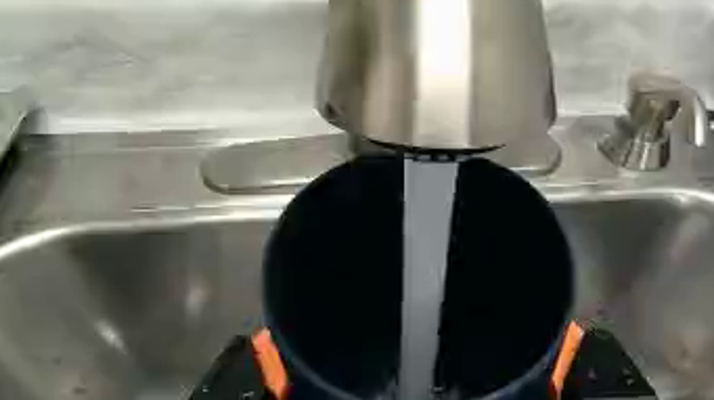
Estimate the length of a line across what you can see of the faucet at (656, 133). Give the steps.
Actual size ≈ 6.7 cm
Edges: (639, 170), (680, 83)
Size in pixels = √((680 - 639)² + (170 - 83)²) = 96 px
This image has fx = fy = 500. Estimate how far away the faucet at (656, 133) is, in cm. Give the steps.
Distance = focal length × actual size / size in pixels = 500 × 6.7 / 96 = 34.9 cm
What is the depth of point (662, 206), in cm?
36.4
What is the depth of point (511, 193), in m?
0.133
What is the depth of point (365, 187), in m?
0.142
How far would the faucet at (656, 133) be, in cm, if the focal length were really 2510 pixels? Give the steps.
Distance = focal length × actual size / size in pixels = 2510 × 6.7 / 96 = 175.2 cm
